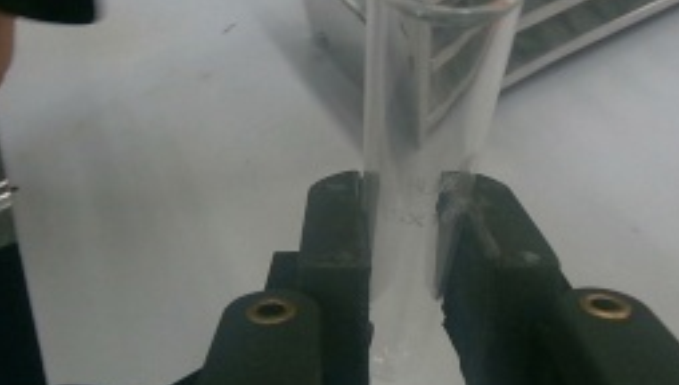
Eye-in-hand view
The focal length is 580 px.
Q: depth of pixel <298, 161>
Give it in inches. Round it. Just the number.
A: 10
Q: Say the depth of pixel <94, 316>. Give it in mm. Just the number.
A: 219
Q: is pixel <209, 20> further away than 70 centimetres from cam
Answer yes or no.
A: No.
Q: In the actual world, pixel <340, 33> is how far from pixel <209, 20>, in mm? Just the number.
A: 103
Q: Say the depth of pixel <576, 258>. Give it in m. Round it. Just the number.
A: 0.21
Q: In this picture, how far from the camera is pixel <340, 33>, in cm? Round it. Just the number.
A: 27
